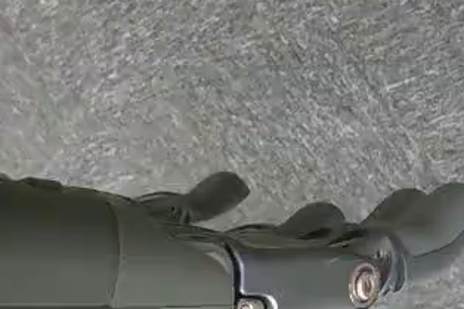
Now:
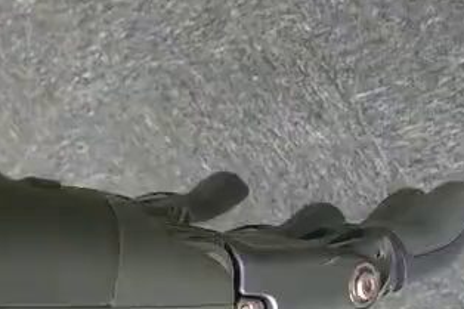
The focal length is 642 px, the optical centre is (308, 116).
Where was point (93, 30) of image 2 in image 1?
[118, 30]
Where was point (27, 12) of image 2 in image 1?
[51, 15]
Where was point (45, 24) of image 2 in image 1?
[69, 26]
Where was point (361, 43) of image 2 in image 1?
[390, 33]
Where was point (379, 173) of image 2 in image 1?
[411, 165]
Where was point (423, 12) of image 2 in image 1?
out of view
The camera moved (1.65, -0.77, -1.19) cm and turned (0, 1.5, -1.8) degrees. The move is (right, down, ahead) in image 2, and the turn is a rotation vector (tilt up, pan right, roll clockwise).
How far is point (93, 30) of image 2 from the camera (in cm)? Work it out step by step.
Match in image 1: (118, 30)
Lens distortion: small
With the camera's turn undone = (118, 30) rotated by (0, -1.5, 1.8) degrees = (102, 23)
Disparity in x = 102 - 93 = 9 px, too small to triangulate
Estimated depth ~ 91.3 cm
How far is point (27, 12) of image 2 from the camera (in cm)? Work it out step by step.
Match in image 1: (51, 15)
Lens distortion: small
With the camera's turn undone = (51, 15) rotated by (0, -1.5, 1.8) degrees = (35, 6)
Disparity in x = 35 - 27 = 8 px, too small to triangulate
Estimated depth ~ 93.6 cm
